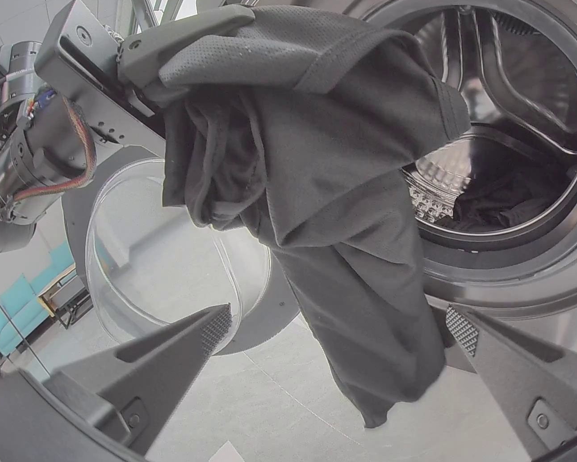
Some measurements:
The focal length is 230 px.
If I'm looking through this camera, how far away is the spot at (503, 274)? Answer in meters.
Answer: 0.195 m
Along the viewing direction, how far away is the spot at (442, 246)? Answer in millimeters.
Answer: 296 mm
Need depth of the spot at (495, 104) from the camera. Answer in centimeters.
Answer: 26.7 cm
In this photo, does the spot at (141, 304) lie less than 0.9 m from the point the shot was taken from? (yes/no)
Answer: Yes
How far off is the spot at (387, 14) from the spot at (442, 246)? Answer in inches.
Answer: 12.0 in
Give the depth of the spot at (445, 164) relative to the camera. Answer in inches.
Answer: 17.0 in
